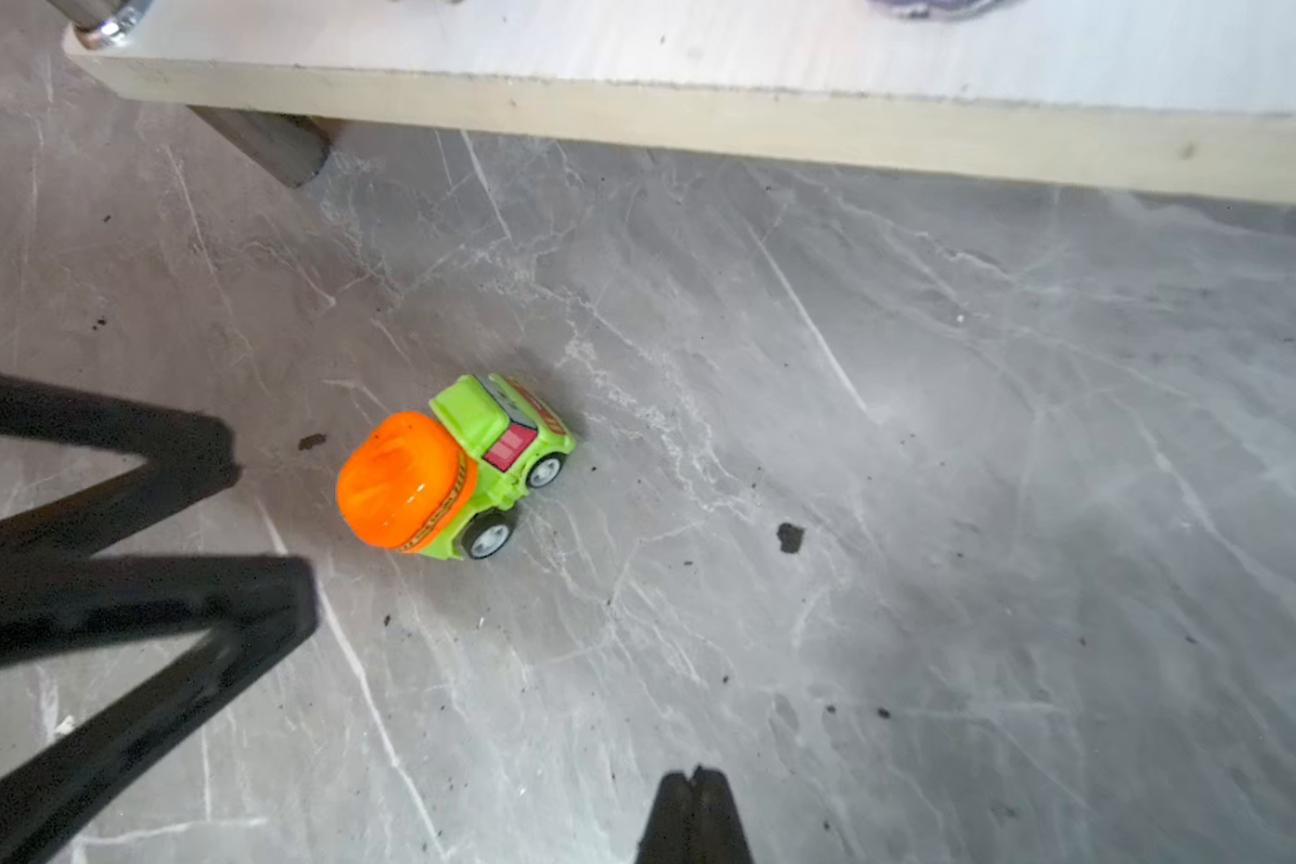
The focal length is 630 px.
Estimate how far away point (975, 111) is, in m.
0.10
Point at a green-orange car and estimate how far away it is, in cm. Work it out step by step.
Pixel: (430, 484)
Edges: (385, 548), (527, 389)
Apparent size = √((527 - 385)² + (548 - 389)²) = 213 px
Actual size ≈ 5.0 cm
Distance from the camera = focal length · actual size / apparent size = 630 · 5.0 / 213 = 14.8 cm
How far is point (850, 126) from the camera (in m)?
0.11
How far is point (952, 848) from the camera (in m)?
0.12
